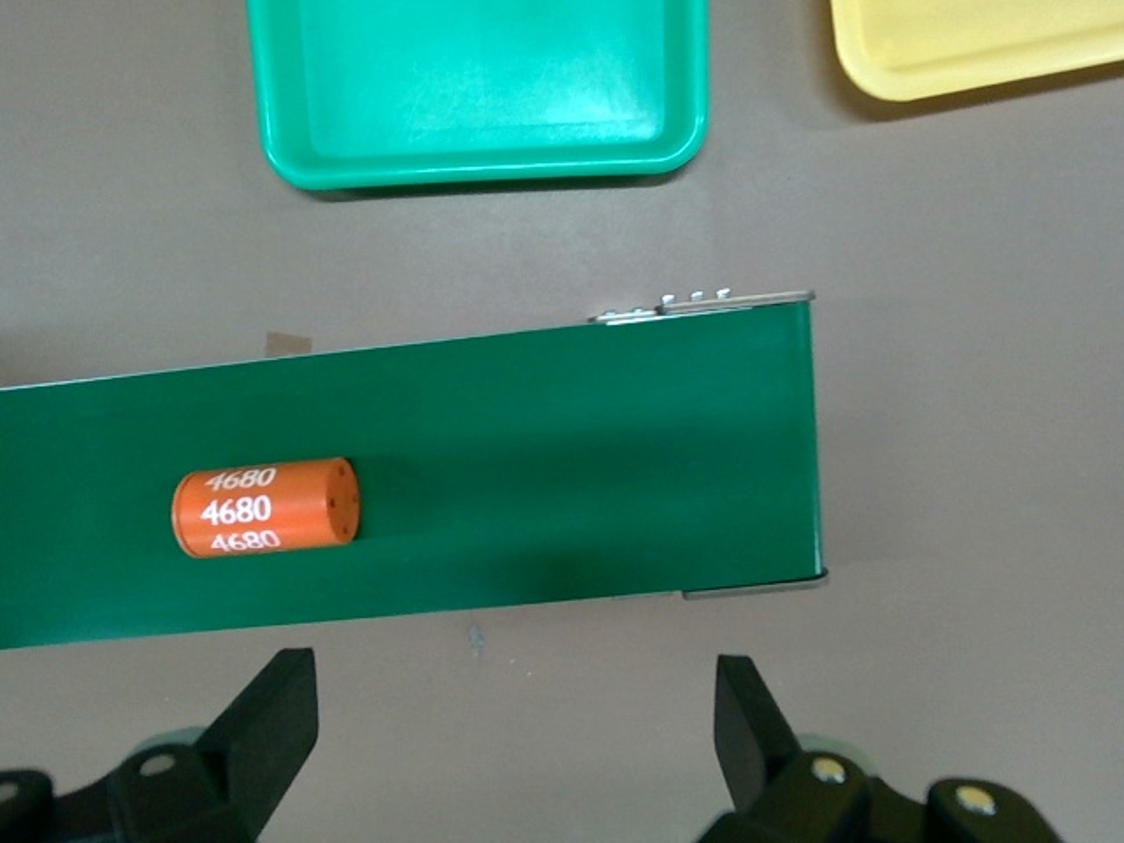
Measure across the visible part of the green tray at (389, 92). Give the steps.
Physical size ≈ 24.9 cm
Opposite edges: (259, 94), (706, 94)
Size in the image = 706 − 259 = 447 px
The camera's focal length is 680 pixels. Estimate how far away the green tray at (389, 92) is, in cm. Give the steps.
Depth = focal length × physical size / size in the image = 680 × 24.9 / 447 = 37.9 cm
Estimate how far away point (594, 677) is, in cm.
45.4
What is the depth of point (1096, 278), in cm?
40.2
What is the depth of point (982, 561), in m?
0.432
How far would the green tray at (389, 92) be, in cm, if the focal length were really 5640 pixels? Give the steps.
Depth = focal length × physical size / size in the image = 5640 × 24.9 / 447 = 314.2 cm
